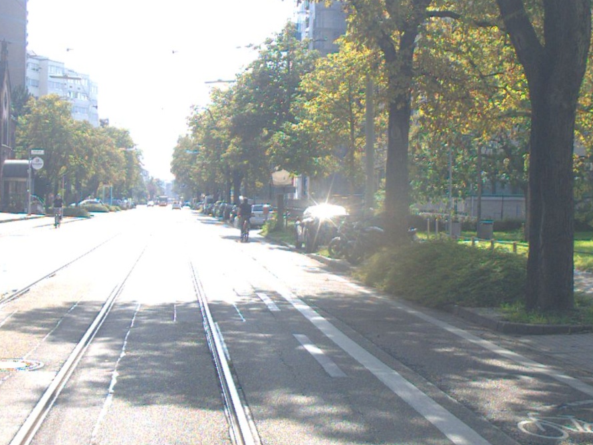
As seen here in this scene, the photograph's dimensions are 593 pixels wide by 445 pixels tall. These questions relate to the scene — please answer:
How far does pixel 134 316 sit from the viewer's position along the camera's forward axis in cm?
1482

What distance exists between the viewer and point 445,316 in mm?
16380

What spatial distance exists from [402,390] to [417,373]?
1029 millimetres

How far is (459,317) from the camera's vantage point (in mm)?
16632

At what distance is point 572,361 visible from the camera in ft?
39.6

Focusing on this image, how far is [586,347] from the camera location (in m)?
13.0

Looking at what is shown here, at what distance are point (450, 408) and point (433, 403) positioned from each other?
0.52ft

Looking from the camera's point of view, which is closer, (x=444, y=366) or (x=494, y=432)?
(x=494, y=432)

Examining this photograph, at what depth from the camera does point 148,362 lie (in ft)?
34.3

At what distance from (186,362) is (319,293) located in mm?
9227

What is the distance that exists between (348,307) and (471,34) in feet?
41.8

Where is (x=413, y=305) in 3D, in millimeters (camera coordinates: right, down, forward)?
(1964, 1329, 18231)

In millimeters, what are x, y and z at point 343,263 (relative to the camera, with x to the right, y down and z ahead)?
(1263, 1042, 29048)

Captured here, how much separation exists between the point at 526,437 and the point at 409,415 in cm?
100

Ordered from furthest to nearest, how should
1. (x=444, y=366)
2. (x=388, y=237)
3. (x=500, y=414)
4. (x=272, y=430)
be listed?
(x=388, y=237) → (x=444, y=366) → (x=500, y=414) → (x=272, y=430)

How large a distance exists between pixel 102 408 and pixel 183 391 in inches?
35.2

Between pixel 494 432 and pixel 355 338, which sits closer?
pixel 494 432

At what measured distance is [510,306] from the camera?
52.8ft

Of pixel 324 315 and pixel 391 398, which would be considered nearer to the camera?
pixel 391 398

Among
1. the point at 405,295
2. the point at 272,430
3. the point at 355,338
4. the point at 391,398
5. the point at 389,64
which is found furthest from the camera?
the point at 389,64

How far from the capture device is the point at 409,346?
12.3m

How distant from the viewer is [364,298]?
19053mm

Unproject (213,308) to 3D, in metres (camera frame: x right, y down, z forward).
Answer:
(-1.24, 1.23, 16.04)
